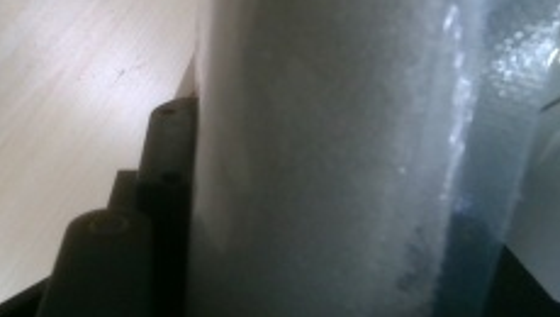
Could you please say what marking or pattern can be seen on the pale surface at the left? It has a faint, streaky pattern like wood grain.
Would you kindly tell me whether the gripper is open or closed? I'm afraid it can't be told for certain, as the large object in front hides much of the gripper.
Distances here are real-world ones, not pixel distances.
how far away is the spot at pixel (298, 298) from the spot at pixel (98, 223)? 3 centimeters
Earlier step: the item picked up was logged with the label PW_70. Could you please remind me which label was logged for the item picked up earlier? It was PW_70.
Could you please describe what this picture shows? A blurry close-up shows a large greyish object with a shiny, clear plastic-like edge, beside dark gripper parts and above a pale wood-like surface.
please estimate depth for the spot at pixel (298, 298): 7 centimeters
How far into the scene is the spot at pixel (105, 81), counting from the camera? 37 centimeters
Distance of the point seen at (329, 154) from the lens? 6 centimeters
